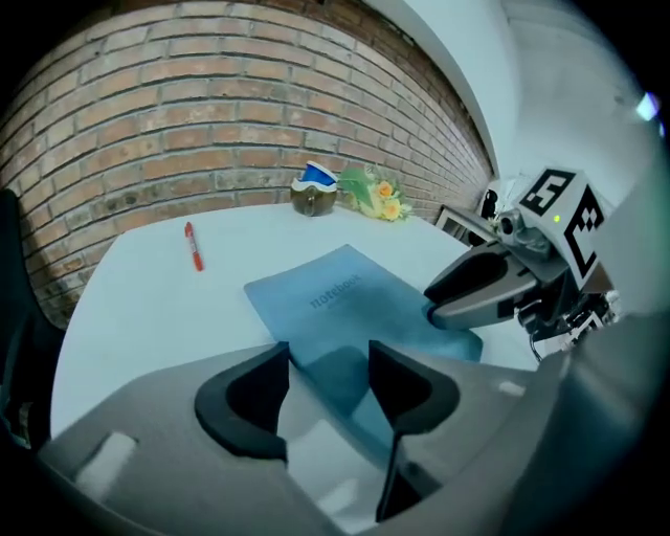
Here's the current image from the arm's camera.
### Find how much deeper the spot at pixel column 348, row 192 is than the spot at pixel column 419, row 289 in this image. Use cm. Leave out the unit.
15.0

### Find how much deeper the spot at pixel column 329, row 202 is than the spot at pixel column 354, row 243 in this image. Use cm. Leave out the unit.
5.7

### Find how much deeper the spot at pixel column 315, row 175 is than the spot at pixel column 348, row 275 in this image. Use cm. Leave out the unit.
13.3

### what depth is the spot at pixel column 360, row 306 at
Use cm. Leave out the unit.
13.2

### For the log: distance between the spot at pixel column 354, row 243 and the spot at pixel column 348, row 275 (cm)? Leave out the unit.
12.4

